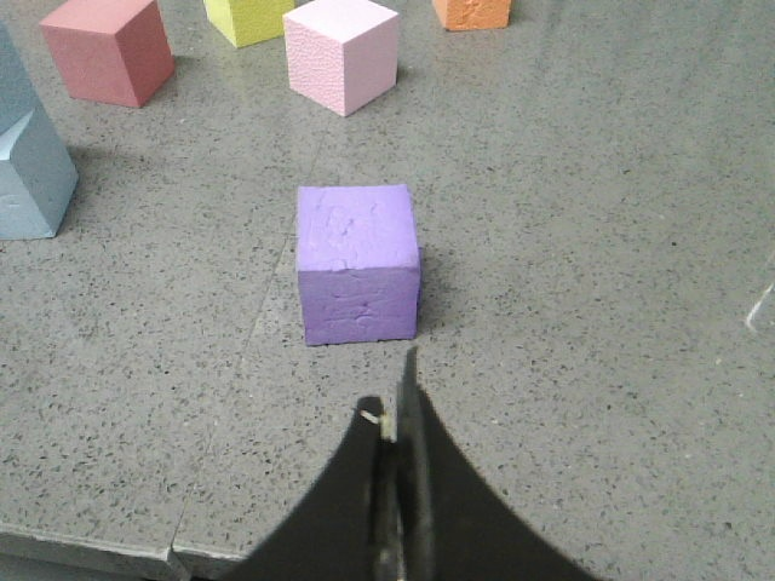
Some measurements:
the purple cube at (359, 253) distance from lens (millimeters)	281
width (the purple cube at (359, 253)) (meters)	0.06
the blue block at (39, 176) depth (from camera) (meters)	0.36
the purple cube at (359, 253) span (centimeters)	8
